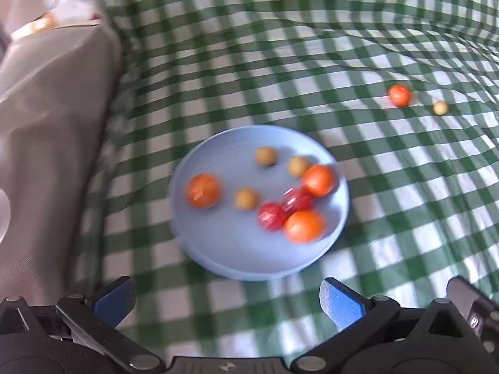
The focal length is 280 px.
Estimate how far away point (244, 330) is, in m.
0.260
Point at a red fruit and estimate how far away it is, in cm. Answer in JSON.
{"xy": [272, 217], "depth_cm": 28.8}
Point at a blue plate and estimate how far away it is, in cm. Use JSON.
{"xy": [222, 238], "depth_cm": 30.4}
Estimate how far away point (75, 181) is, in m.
0.308
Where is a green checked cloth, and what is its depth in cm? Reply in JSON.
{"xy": [298, 43], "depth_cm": 46.7}
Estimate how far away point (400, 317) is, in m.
0.081
